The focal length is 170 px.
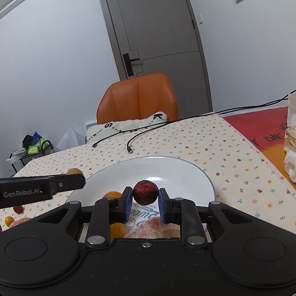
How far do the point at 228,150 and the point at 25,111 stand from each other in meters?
2.17

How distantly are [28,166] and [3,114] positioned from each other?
193.4cm

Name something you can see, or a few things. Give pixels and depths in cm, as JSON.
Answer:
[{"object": "grey door", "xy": [160, 46], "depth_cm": 147.5}]

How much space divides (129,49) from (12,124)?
1.74 metres

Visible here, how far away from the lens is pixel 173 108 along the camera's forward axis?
783mm

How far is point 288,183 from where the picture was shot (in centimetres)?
18.8

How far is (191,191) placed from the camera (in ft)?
0.73

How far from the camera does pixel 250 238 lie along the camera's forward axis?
5.1 cm

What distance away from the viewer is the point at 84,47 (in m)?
1.44

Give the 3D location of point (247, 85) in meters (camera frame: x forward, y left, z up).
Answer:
(0.970, -0.685, 0.435)

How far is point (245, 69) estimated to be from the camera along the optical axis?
0.93 metres

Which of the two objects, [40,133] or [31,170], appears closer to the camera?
[31,170]

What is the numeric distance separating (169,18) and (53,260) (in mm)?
1891

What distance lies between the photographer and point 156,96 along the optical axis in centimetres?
86.7

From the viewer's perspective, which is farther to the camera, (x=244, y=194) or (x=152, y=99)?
(x=152, y=99)

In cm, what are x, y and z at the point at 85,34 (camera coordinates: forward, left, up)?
(137.6, 64.2, 117.1)

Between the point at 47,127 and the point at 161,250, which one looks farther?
the point at 47,127

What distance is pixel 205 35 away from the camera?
130.3 centimetres
